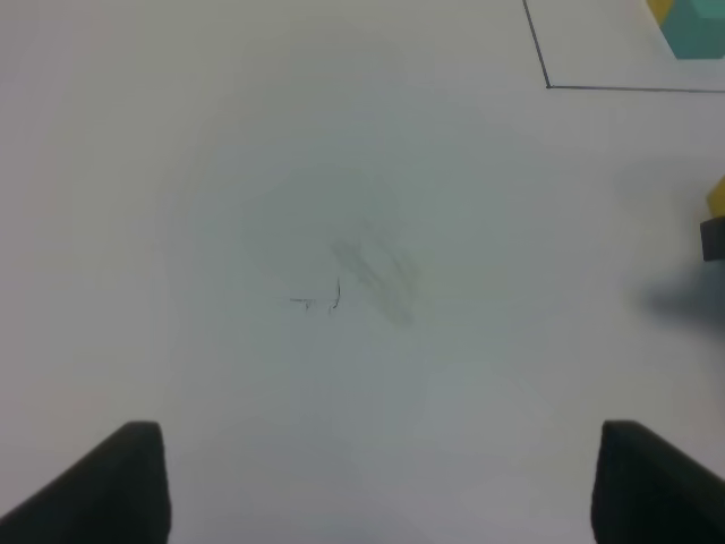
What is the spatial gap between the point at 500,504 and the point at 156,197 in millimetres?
256

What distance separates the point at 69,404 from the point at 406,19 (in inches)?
14.10

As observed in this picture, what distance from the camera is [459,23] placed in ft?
1.719

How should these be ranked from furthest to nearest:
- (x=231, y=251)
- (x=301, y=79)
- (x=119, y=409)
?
(x=301, y=79) → (x=231, y=251) → (x=119, y=409)

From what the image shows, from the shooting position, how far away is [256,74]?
18.71 inches

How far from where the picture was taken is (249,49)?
48.9 centimetres

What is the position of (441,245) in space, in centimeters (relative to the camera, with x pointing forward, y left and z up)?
(40.7, -4.7, 1.3)

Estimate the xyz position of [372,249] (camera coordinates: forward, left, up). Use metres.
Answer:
(0.402, -0.006, 0.011)

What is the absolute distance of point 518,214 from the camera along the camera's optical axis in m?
0.425

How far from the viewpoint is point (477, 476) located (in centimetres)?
33.4

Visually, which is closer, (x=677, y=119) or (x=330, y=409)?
(x=330, y=409)

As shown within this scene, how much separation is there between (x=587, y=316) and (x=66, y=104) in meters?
0.347

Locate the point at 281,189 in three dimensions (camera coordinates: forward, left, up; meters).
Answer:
(0.422, 0.049, 0.048)

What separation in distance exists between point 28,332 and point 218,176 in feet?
0.455

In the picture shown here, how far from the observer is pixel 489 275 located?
398 millimetres

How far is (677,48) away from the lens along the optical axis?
1.787 ft

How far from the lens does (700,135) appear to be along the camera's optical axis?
47.8 centimetres

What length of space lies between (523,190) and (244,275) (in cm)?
18.4

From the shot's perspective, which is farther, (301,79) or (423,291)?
(301,79)

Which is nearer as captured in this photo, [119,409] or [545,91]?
[119,409]

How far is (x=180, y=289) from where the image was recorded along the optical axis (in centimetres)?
37.8

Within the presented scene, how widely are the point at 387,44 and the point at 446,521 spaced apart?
1.100ft

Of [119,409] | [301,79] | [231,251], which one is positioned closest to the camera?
[119,409]
